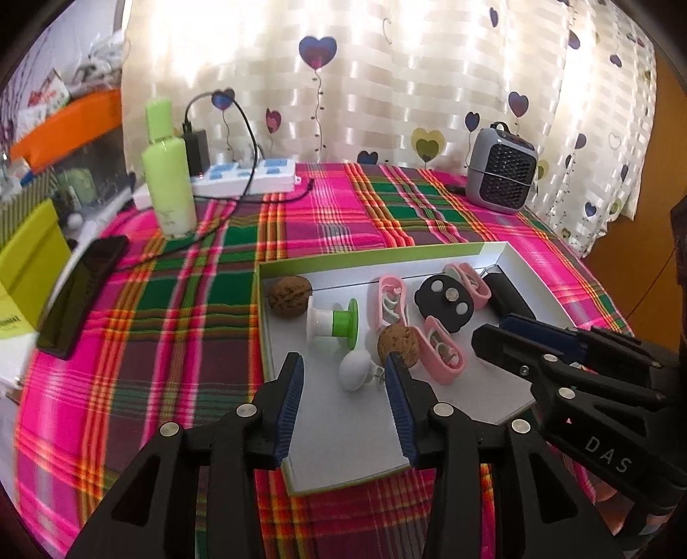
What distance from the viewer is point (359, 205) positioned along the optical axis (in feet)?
1.072

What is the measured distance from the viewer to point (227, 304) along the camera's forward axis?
0.194 m

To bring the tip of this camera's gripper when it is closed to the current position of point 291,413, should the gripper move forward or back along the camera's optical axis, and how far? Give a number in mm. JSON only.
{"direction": "back", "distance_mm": 40}

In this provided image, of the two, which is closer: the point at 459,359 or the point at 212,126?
the point at 459,359

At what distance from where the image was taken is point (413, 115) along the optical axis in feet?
1.386

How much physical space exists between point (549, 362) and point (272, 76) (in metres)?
0.510

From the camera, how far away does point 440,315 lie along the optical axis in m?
0.187

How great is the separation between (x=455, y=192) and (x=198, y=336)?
0.425 metres

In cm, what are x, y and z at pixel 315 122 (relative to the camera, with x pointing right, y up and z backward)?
(-5.0, 30.2, -40.1)

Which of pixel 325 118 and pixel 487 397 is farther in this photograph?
pixel 325 118

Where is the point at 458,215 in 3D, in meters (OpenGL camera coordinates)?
(0.165, 0.109, -0.341)

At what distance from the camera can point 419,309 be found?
0.642 ft

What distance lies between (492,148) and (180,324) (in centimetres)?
43.2

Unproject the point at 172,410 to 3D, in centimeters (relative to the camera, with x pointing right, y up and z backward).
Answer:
(-10.9, -7.5, -13.0)

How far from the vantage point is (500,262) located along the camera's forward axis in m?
0.245

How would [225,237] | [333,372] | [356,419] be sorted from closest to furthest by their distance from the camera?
1. [356,419]
2. [333,372]
3. [225,237]

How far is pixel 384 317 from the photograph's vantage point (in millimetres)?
188

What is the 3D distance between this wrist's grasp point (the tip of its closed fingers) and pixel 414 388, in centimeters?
4.9

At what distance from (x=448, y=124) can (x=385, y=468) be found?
1.864 feet

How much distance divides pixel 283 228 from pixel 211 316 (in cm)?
12.7

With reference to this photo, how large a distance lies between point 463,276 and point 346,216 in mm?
153

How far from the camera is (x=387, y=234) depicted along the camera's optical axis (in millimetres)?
275

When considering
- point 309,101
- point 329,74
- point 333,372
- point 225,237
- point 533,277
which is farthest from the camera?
point 309,101

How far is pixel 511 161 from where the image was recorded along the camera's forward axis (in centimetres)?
30.5

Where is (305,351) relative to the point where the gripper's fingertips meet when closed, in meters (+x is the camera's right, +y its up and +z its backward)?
(-0.025, -0.005, -0.042)

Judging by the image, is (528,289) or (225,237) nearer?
(528,289)

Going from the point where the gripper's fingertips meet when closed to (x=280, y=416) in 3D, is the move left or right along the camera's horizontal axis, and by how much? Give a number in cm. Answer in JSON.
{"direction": "left", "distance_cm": 2.1}
